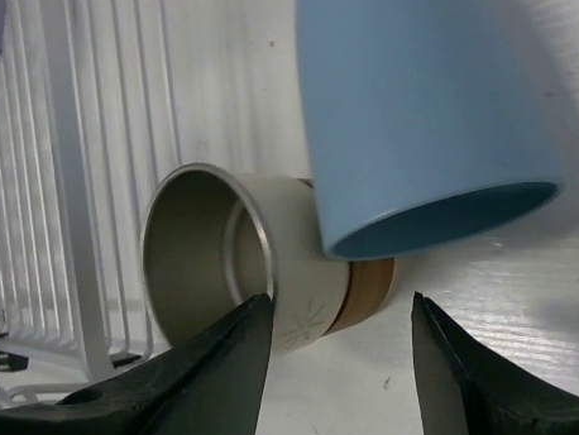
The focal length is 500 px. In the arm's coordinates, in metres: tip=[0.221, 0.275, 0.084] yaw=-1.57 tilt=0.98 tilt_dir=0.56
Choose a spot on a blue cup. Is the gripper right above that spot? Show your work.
Blue cup: pixel (432, 149)
Spot straight below the gripper: (455, 278)
Error right in the image ~ 0.028 m (measured in the arm's xy plane; from this camera angle, the point appears left of the landing spot)
Error up in the image ~ 0.046 m
Image right, in the arm's axes = (cos(yaw), sin(yaw)) = (cos(-1.57), sin(-1.57)) = (0.001, -1.000)
Image up, in the arm's axes = (-sin(yaw), cos(yaw)) = (1.000, 0.001)
Move = error right * image right + error up * image up = 0.028 * (0.001, -1.000) + 0.046 * (1.000, 0.001) = (0.046, -0.028) m
Target = tip + move = (0.221, 0.275) + (0.046, -0.028) = (0.267, 0.247) m
Distance to move = sqrt(0.046**2 + (-0.028)**2) = 0.054 m
Lined up (within 0.02 m)? 0.054 >= 0.02, so no
